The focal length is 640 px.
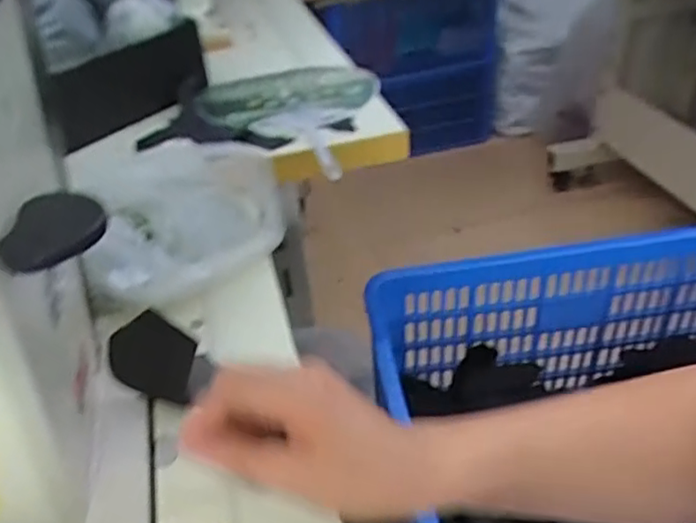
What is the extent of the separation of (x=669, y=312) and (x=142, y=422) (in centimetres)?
79.9

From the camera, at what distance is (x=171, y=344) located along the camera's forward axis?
44.8 centimetres

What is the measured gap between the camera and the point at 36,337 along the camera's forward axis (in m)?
0.34

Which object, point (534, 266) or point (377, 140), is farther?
point (534, 266)

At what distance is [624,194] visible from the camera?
2146 millimetres

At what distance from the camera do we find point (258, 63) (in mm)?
998

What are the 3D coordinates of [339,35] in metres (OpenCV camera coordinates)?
(-0.031, -0.778, 2.201)

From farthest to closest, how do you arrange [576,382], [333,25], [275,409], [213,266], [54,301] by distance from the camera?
[333,25], [576,382], [213,266], [54,301], [275,409]

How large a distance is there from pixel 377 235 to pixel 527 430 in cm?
132.2

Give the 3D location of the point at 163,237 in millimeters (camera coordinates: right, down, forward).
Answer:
(-164, -22, 559)

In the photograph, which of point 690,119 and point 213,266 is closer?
point 213,266

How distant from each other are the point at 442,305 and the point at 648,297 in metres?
0.30

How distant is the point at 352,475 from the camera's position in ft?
1.04

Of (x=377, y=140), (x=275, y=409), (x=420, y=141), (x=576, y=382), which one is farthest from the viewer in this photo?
(x=420, y=141)

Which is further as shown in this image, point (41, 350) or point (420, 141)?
point (420, 141)

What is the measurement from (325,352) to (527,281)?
0.39 metres

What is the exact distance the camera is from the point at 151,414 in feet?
1.52

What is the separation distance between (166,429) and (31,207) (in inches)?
8.42

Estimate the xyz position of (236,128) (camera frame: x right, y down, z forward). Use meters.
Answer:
(-0.127, -0.152, 0.722)

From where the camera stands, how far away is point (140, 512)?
39.8 cm

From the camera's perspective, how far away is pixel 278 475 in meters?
0.32

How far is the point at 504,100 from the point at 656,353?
1.66 m

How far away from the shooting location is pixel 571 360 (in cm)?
98.2
